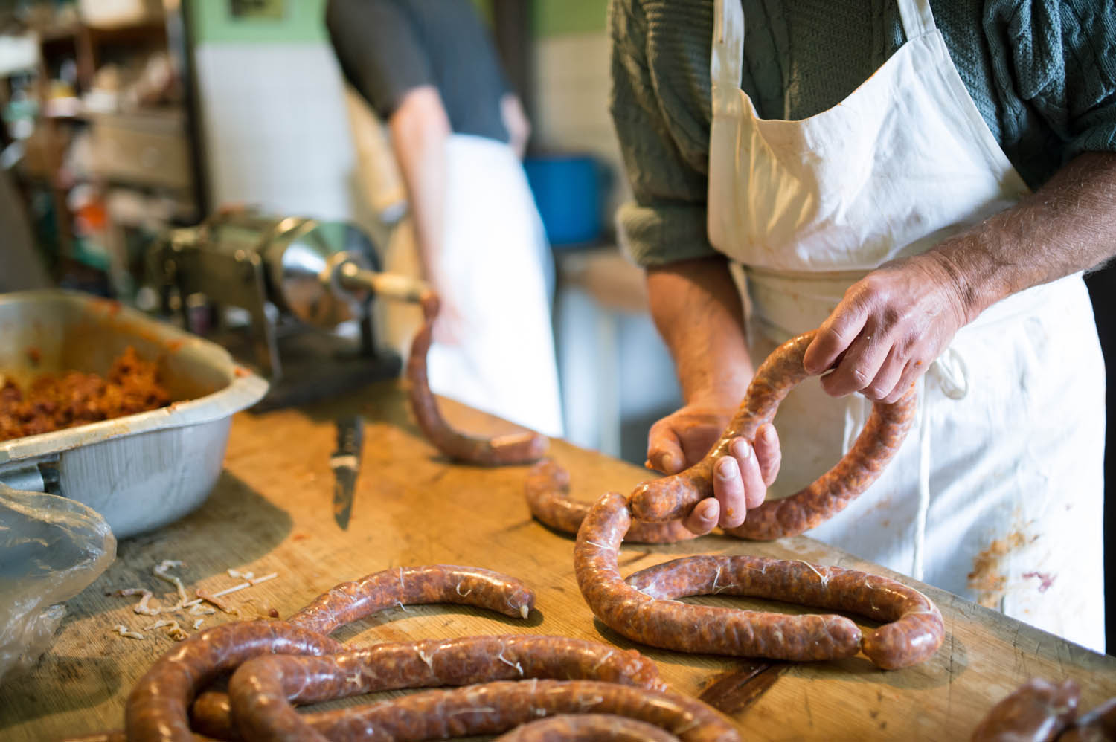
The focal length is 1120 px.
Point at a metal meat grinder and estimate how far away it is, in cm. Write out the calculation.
Location: (283, 298)
Opposite edges: (154, 247), (397, 354)
Span in the image = √((397 − 154)² + (354 − 247)²) = 266 px
Physical span ≈ 30.6 cm
Depth = focal length × physical span / span in the image = 1120 × 30.6 / 266 = 128.8 cm
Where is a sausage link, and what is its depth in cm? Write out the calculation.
Location: (417, 668)
Opposite edges: (229, 695), (651, 662)
Span in the image = √((651 − 229)² + (695 − 662)²) = 423 px
Physical span ≈ 29.5 cm
Depth = focal length × physical span / span in the image = 1120 × 29.5 / 423 = 78.1 cm
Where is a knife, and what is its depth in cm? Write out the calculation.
Location: (346, 467)
Opposite edges: (341, 529), (350, 418)
Span in the image = √((350 − 341)² + (529 − 418)²) = 111 px
Physical span ≈ 11.2 cm
Depth = focal length × physical span / span in the image = 1120 × 11.2 / 111 = 113.0 cm
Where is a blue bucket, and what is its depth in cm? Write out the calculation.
Location: (567, 196)
Opposite edges: (553, 154), (582, 243)
Span in the image = √((582 − 553)² + (243 − 154)²) = 94 px
Physical span ≈ 19.4 cm
Depth = focal length × physical span / span in the image = 1120 × 19.4 / 94 = 231.1 cm
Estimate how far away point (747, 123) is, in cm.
94.6
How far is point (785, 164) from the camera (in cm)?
93.6
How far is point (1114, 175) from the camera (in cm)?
85.4
